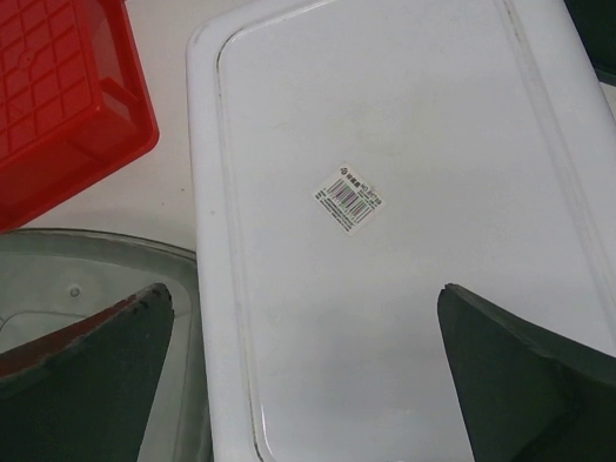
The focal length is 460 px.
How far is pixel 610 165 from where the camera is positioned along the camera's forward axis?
0.233 meters

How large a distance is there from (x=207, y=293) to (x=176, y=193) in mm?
241

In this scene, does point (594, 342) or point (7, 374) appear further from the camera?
point (594, 342)

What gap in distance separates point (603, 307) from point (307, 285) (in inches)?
5.92

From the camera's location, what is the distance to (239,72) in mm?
326

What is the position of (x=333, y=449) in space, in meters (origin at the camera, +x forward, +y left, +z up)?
(0.236, -0.013, -0.114)

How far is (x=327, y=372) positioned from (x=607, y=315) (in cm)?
14.1

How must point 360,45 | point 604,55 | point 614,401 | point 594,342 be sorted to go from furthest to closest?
point 604,55, point 360,45, point 594,342, point 614,401

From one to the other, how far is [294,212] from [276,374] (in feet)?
0.316

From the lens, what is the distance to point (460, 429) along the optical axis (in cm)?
22.0

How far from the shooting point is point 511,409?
0.096 m

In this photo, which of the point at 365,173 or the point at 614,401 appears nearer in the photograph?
the point at 614,401

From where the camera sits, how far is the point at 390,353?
24.1 centimetres

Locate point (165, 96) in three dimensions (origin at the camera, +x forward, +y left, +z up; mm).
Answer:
(547, 170, 159)

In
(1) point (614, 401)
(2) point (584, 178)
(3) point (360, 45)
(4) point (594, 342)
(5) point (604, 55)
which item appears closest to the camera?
(1) point (614, 401)

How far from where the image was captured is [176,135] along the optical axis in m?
0.523

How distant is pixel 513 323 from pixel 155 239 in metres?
0.442

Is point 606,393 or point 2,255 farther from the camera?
point 2,255

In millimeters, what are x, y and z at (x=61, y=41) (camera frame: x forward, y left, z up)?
(498, 268, 205)

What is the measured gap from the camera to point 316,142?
290 mm

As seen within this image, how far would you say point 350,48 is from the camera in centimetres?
30.1

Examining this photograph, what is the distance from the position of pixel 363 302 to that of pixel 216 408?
0.347 ft

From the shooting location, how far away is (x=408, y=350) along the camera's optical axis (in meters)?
0.238
